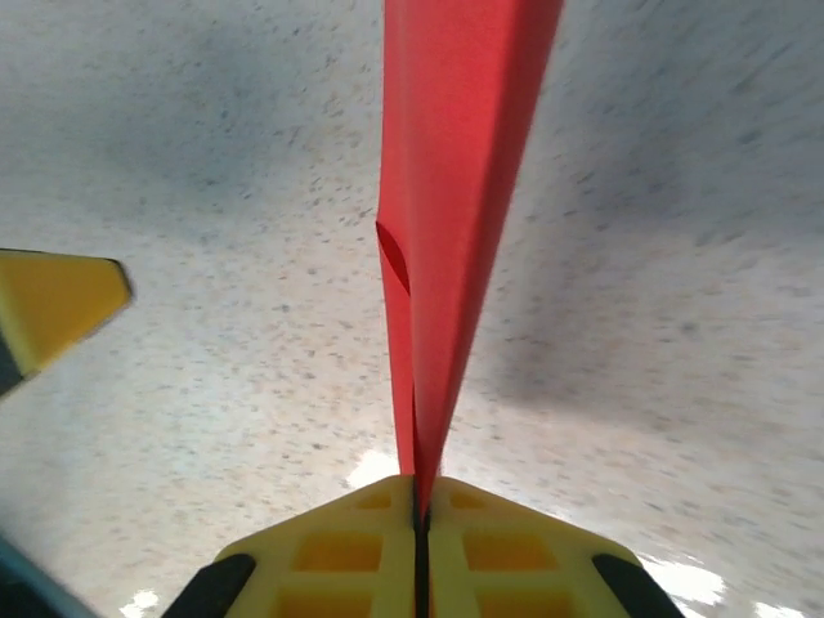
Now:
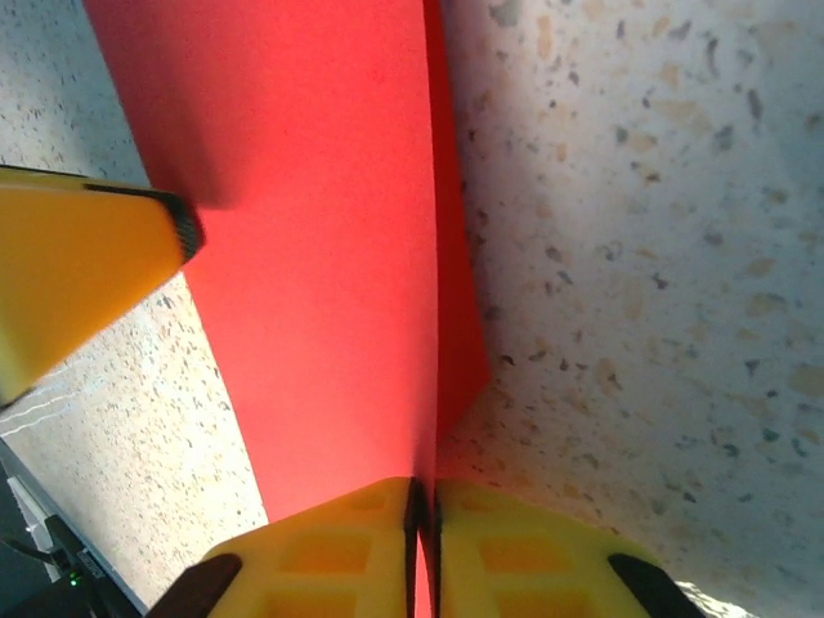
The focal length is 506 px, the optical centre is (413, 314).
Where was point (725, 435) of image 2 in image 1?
[587, 365]
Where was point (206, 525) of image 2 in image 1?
[239, 477]
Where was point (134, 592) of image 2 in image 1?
[66, 590]
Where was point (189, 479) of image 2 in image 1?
[238, 439]
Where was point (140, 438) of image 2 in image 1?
[190, 412]
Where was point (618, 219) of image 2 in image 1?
[560, 289]
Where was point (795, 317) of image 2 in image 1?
[608, 324]
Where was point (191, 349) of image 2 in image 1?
[293, 339]
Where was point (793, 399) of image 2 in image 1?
[607, 351]
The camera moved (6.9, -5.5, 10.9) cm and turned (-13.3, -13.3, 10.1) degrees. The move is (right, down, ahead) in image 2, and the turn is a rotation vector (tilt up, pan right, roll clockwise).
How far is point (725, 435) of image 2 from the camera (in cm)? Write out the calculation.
Same point in image 1: (587, 365)
Lens distortion: small
With the camera's turn undone = (587, 365) rotated by (13.3, 13.3, -10.1) degrees = (732, 199)
Disparity in y = 199 - 435 = -236 px
Pixels from centre = 199 - 314 = -115 px
Depth = (focal length * move down - pixels from centre * move ahead) / disparity = (506 * (-5.5) - (-115) * 10.9) / (-236) = (-2783 - (-1253.5)) / (-236) = -1529.5 / (-236) = 6.5 cm
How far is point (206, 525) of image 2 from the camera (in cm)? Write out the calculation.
Same point in image 1: (239, 477)
Lens distortion: small
With the camera's turn undone = (239, 477) rotated by (13.3, 13.3, -10.1) degrees = (386, 365)
Disparity in x = 386 - 206 = 180 px
Pixels from centre = 386 - 413 = -27 px
Depth = (focal length * move right - pixels from centre * move ahead) / disparity = (506 * 6.9 - (-27) * 10.9) / 180 = (3491.4 - (-294.3)) / 180 = 3785.7 / 180 = 21.0 cm
